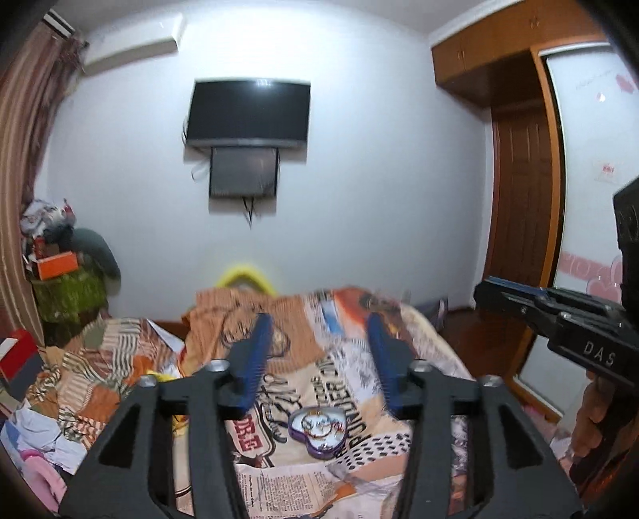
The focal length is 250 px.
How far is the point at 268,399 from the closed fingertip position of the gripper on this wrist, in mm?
403

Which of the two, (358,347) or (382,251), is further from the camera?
(382,251)

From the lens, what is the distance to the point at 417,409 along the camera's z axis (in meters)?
0.070

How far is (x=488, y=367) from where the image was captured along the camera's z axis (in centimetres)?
130.5

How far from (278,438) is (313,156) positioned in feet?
4.752

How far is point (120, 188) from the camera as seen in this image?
113.7 centimetres

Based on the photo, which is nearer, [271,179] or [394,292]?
[271,179]

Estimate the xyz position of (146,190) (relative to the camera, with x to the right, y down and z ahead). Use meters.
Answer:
(-1.077, -0.416, 1.201)

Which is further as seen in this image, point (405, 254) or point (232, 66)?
point (405, 254)

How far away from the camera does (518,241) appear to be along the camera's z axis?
1540mm

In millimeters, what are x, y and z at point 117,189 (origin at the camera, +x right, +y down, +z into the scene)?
(-1311, -440, 1130)

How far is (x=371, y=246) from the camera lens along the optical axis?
1679mm

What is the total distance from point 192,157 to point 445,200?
185.3 centimetres

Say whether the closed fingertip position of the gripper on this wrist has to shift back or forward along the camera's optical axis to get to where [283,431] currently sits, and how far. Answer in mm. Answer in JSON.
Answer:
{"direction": "forward", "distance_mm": 210}

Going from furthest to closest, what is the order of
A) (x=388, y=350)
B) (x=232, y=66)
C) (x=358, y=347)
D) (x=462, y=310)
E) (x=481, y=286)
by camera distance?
(x=462, y=310) → (x=232, y=66) → (x=358, y=347) → (x=481, y=286) → (x=388, y=350)

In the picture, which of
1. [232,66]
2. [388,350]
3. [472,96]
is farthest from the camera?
[472,96]

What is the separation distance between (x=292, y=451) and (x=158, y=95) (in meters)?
1.852

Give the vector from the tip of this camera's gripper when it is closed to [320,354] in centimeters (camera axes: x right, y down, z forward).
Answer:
(0.1, 25.0, 54.9)

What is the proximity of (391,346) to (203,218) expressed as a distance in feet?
4.834

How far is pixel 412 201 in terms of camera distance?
5.529ft

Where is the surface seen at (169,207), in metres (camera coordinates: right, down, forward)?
(-0.923, -0.302, 1.272)

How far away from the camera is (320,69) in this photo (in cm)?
129.6

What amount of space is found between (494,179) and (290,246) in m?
1.903

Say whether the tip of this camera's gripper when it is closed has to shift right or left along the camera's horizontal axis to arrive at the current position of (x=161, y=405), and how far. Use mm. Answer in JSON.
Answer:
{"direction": "left", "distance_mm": 60}

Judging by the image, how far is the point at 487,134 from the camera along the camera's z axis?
5.679 feet

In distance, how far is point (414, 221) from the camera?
1.729 metres

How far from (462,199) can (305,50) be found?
171.0 cm
